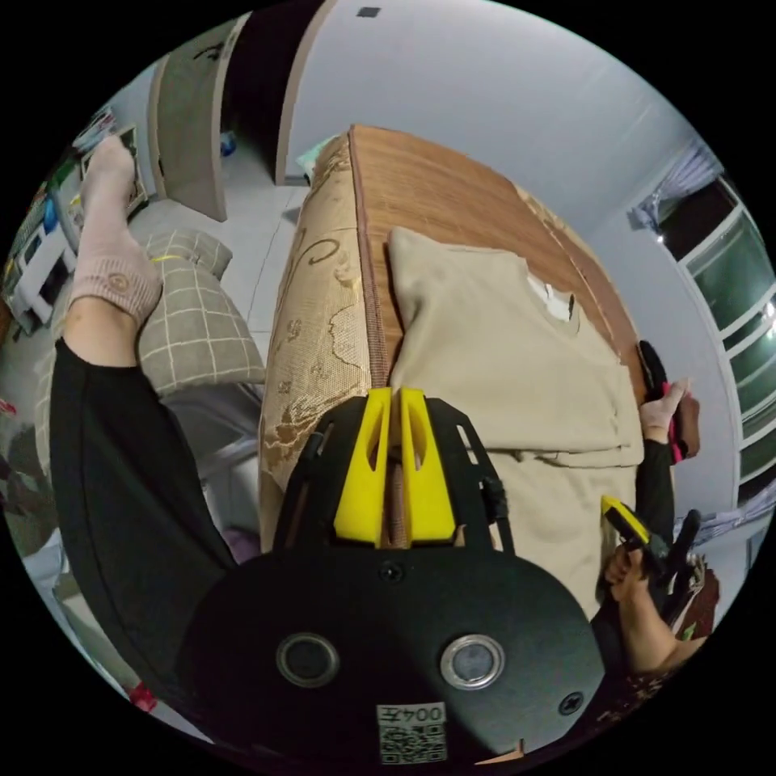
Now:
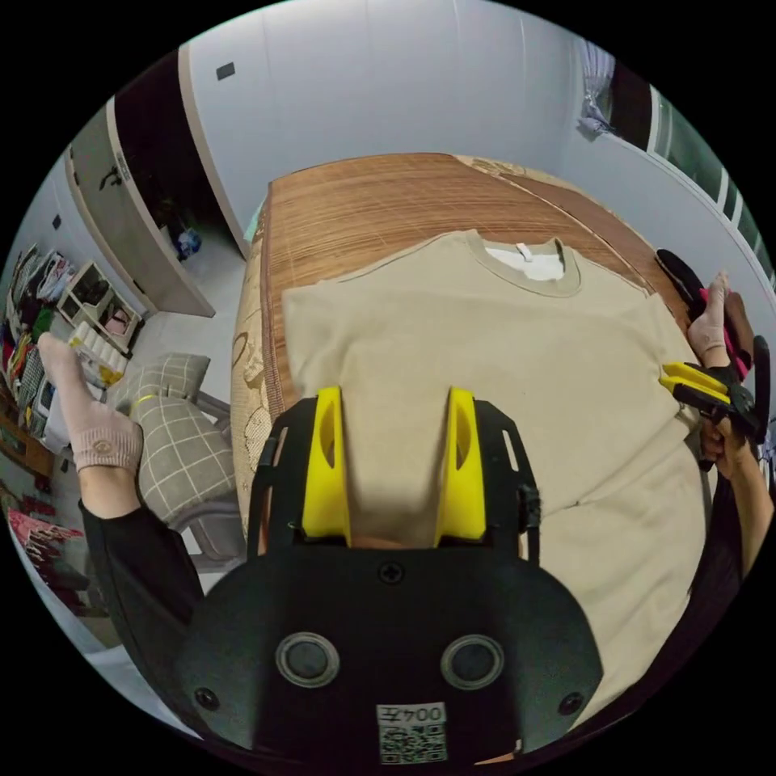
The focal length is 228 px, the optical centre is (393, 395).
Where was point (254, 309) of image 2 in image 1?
[347, 225]
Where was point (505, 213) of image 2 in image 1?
[542, 256]
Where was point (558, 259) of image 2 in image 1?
[568, 308]
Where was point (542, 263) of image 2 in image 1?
[558, 306]
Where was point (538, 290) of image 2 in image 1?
[552, 322]
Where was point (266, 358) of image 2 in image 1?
[364, 270]
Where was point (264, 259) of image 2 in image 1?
[358, 189]
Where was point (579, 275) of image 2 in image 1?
[579, 326]
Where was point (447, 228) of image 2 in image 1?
[504, 246]
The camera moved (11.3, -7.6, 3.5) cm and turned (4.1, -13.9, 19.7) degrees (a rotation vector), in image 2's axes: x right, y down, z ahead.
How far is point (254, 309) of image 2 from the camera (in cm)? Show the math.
Same point in image 1: (347, 225)
Lens distortion: too large to triangulate
Estimated depth ~ 25.2 cm
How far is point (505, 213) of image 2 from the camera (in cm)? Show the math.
Same point in image 1: (542, 256)
Lens distortion: too large to triangulate
Estimated depth ~ 37.2 cm
